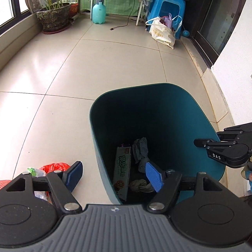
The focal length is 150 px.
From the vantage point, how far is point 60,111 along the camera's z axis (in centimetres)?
56.1

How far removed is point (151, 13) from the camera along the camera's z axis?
43.31 inches

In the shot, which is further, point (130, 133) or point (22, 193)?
point (130, 133)

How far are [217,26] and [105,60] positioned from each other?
128.4 cm

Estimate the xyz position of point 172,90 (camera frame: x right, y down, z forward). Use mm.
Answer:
(99, -77, 295)

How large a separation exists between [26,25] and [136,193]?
139.0cm

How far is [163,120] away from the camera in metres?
0.37

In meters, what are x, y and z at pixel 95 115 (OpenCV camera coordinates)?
(-0.051, -0.019, 0.242)

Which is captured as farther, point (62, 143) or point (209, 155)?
point (62, 143)

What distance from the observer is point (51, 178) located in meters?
0.09

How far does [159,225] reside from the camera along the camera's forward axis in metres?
0.05

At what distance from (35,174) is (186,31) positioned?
1.65 metres

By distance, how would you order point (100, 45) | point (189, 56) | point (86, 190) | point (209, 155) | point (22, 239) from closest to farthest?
point (22, 239) < point (209, 155) < point (86, 190) < point (100, 45) < point (189, 56)

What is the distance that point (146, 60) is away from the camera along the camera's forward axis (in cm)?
87.2

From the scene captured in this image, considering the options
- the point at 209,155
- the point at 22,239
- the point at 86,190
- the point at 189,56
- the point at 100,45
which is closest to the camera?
the point at 22,239

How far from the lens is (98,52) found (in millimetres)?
839

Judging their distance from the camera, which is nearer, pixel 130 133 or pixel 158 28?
pixel 130 133

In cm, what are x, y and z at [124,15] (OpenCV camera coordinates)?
(1.7, -127.8, 134.4)

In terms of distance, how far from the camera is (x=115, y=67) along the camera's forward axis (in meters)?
0.77

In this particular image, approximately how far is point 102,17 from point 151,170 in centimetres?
147.9

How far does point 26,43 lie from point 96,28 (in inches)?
24.90

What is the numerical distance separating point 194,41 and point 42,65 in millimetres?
1345

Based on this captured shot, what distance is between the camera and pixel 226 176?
516 mm
